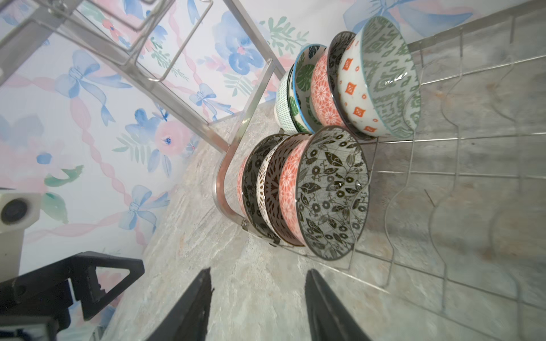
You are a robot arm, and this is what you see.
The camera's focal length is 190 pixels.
Would you be wrong to say the rack at (120,58) is in neither the centre nor the right of the picture? Answer: no
If you covered the left half of this photo with your hand, would most of the rack at (120,58) still be visible? Answer: no
